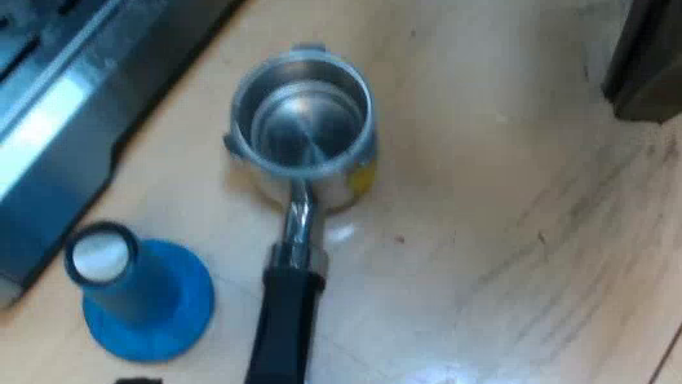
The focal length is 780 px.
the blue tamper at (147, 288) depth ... 0.281 m
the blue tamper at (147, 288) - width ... 0.048 m
